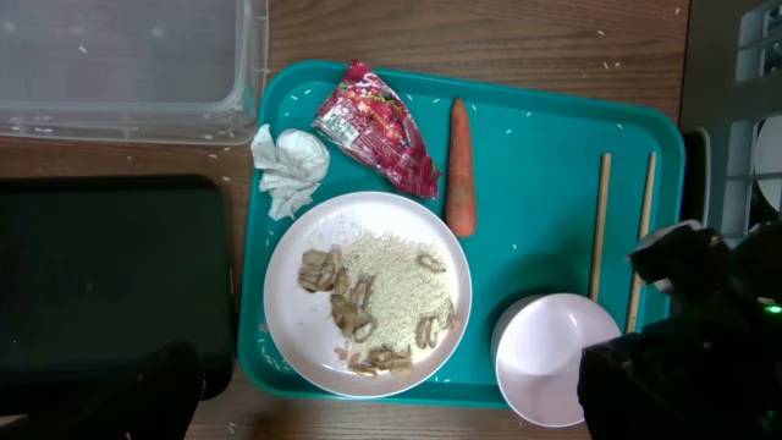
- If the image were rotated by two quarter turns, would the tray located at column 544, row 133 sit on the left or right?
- Left.
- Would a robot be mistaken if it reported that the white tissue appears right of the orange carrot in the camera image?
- Yes.
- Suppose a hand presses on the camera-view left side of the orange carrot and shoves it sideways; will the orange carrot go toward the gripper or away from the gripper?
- Away from the gripper.
